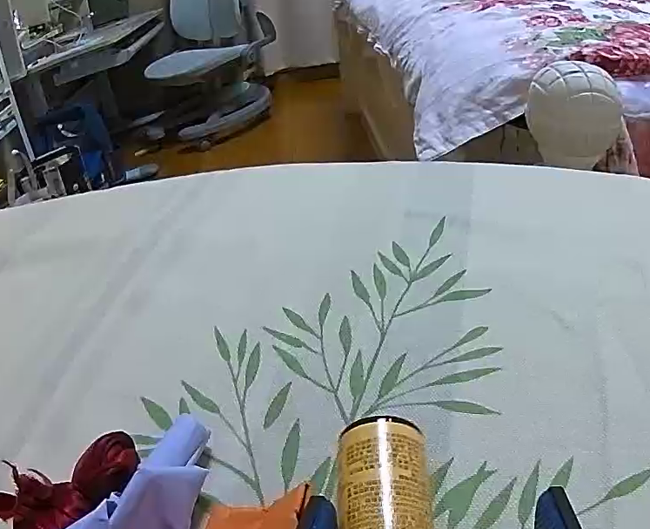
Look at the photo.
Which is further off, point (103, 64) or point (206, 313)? That would be point (103, 64).
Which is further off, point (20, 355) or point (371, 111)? That would be point (371, 111).
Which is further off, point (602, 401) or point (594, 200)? That would be point (594, 200).
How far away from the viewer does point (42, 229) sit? 33.3 cm from the camera.
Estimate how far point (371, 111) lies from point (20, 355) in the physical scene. Estimated: 166.9 cm.
